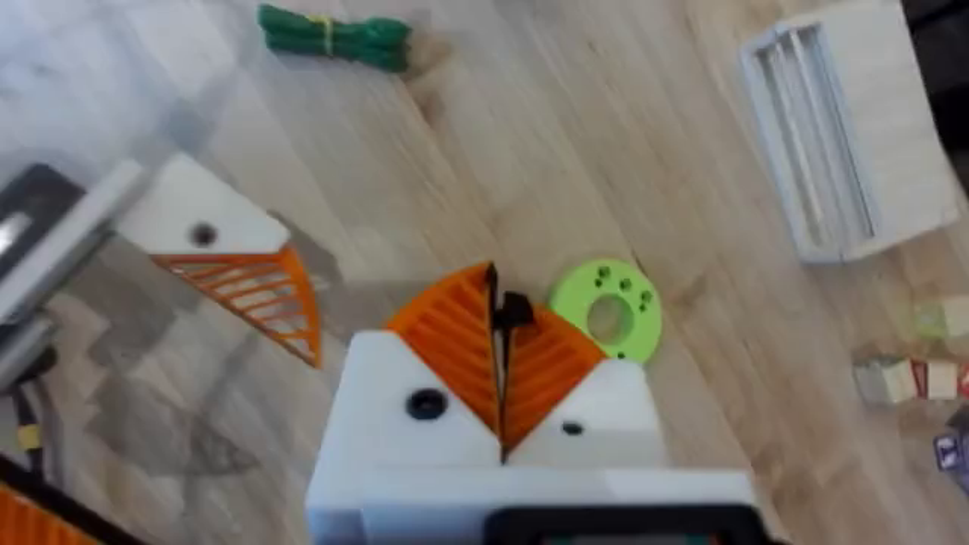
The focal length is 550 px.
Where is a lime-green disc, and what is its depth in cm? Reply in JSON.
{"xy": [603, 279], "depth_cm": 41.2}
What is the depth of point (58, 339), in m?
0.353
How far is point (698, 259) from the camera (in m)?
0.450
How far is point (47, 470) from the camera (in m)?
0.350
